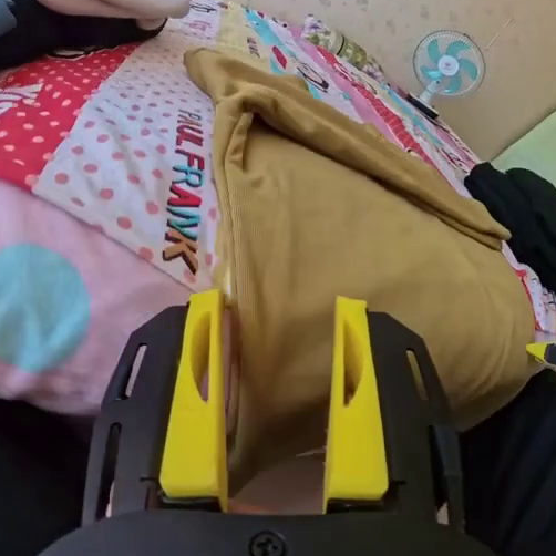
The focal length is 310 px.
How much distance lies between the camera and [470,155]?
53.10 inches

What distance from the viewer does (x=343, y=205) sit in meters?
0.277

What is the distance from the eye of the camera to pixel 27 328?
12.9 cm

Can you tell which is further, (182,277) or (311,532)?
(182,277)

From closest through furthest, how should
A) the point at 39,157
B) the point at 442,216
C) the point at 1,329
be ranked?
1. the point at 1,329
2. the point at 39,157
3. the point at 442,216

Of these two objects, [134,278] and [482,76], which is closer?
[134,278]

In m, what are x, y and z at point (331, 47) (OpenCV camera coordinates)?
(0.253, -1.132, 1.291)

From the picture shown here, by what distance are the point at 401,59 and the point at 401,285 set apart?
6.276 ft

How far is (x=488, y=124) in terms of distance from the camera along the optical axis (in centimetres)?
190.5

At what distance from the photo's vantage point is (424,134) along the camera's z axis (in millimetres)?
1047

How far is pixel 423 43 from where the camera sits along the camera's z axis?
1330 millimetres

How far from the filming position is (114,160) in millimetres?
193

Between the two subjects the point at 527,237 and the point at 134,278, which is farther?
the point at 527,237

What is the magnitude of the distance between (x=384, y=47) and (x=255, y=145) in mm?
1797

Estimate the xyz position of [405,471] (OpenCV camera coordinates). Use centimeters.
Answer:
(3.0, 4.4, 6.0)

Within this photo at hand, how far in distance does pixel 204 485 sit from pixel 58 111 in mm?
290

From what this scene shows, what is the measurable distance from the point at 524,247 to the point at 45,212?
0.836m

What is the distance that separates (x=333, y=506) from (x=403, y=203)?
1.229 feet

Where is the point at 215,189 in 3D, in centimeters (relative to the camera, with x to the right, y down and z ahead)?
(-4.5, -6.4, 22.2)

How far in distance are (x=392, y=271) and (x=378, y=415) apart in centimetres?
19.1

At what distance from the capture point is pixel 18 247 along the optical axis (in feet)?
0.433

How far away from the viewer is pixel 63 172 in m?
0.166

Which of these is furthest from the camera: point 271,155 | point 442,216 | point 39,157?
point 442,216
